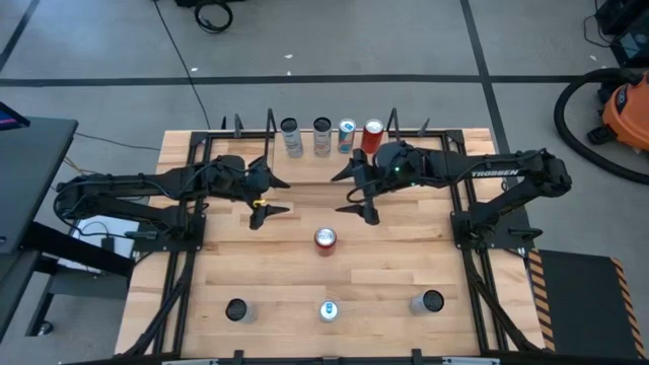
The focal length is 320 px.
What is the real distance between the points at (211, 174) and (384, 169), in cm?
38.5
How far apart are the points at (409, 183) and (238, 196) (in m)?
0.40
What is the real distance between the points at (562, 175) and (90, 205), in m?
1.00
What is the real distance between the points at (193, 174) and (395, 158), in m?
0.45
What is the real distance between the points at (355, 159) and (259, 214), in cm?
26.2
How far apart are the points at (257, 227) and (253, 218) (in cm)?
2.7
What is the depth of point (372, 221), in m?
0.71
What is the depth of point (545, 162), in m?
0.70
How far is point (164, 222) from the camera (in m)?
0.88
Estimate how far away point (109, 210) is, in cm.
76.2
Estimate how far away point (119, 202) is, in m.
0.79
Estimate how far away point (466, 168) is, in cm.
66.8
